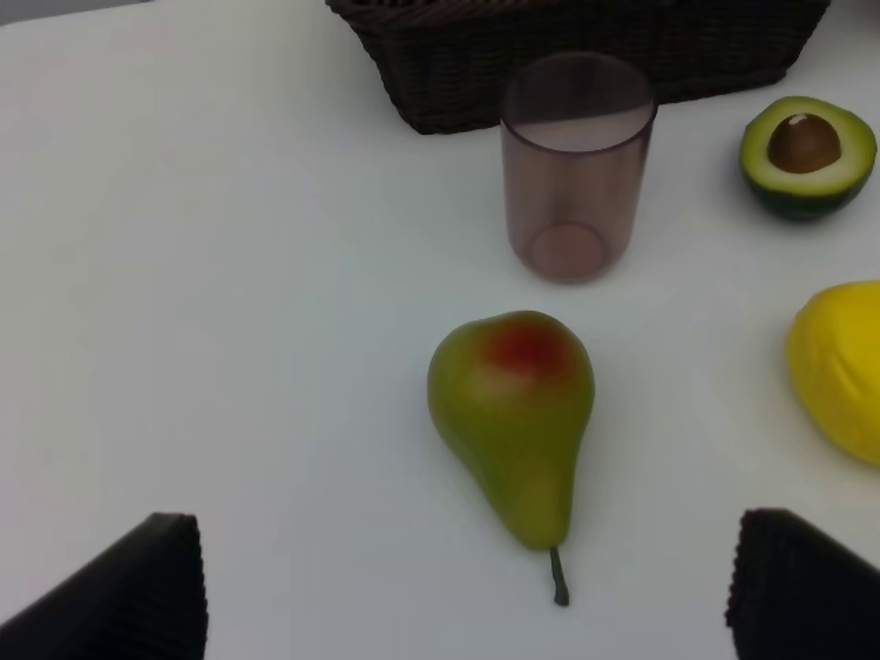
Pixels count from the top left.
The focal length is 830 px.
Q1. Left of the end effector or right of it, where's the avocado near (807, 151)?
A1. right

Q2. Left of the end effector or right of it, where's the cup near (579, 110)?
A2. right

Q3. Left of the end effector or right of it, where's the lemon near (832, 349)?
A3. right

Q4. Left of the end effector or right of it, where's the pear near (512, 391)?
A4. right

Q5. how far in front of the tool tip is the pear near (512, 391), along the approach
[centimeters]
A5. The pear near (512, 391) is 19.7 cm ahead.

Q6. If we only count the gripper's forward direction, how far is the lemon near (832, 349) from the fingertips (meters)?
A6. 0.215 m along the approach axis.

